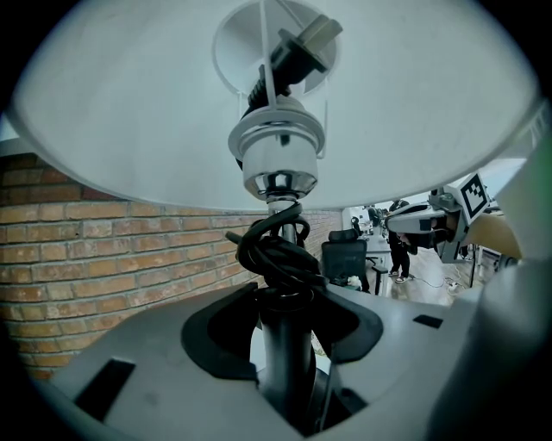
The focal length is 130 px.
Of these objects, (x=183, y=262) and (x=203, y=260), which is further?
(x=203, y=260)

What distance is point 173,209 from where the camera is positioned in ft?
1.337

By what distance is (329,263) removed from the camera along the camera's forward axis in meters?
1.388

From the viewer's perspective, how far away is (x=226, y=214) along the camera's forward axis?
59.1 centimetres

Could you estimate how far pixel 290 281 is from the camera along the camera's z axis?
0.075 meters

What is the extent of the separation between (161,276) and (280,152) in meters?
0.541

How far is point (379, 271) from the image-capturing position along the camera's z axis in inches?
31.30

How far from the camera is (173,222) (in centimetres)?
40.4

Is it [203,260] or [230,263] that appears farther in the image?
[230,263]

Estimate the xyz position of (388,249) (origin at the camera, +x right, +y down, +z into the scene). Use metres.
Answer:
(1.256, 0.329, 1.192)

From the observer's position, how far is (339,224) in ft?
8.421

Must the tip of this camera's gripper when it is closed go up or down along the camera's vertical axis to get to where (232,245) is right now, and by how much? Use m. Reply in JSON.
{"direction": "down", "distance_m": 0.066}

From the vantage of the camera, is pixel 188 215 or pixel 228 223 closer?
pixel 188 215

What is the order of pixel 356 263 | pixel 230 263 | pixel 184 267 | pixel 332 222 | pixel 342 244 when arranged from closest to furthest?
pixel 184 267, pixel 230 263, pixel 356 263, pixel 342 244, pixel 332 222

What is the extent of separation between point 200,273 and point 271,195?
0.540m

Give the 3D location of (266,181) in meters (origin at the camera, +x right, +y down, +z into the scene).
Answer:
(-0.007, -0.025, 0.081)

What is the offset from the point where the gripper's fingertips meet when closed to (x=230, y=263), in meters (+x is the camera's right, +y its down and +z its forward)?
(-0.230, 0.154, 0.470)

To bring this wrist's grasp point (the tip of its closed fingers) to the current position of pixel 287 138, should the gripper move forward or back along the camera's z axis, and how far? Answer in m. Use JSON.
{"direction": "back", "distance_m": 0.032}

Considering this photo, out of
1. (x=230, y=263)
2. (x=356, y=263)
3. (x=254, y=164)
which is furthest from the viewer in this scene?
(x=356, y=263)

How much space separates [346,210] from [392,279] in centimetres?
177.5

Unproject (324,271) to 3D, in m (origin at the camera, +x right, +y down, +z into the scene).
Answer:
(0.537, 0.586, 1.374)

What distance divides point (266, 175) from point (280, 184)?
0.011 metres

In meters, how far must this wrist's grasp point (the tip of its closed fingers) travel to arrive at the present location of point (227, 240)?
0.533

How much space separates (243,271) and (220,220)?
28.5cm

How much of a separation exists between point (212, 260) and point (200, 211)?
21.5 centimetres

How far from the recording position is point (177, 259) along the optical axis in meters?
0.398

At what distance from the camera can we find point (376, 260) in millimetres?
2499
